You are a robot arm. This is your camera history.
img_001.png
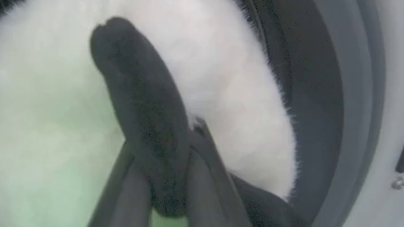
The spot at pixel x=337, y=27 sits one hundred twenty millimetres from the camera.
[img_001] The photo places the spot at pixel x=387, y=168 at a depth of one hundred eighty-one millimetres.
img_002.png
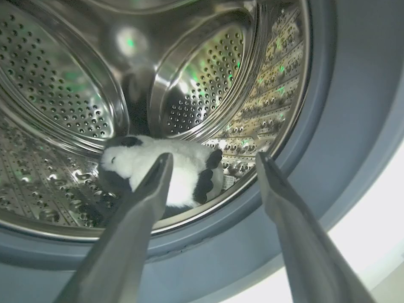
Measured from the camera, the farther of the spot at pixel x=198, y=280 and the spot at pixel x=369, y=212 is the spot at pixel x=198, y=280.
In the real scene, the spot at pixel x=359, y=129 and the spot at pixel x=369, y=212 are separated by seventy-one millimetres, point to point.
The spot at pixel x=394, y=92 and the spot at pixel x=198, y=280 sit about two hundred two millimetres from each other.
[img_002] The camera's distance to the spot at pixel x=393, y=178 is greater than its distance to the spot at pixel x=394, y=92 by twenty-five millimetres.
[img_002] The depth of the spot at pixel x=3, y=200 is one hundred eighty-nine millimetres.
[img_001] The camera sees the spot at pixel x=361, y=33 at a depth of one hundred twenty-two millimetres.
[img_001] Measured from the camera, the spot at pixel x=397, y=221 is two hundred twelve millimetres away.
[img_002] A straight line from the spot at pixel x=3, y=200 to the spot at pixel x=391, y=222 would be three hundred forty-five millimetres long.
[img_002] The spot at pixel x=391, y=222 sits one hundred sixty-nine millimetres from the camera.
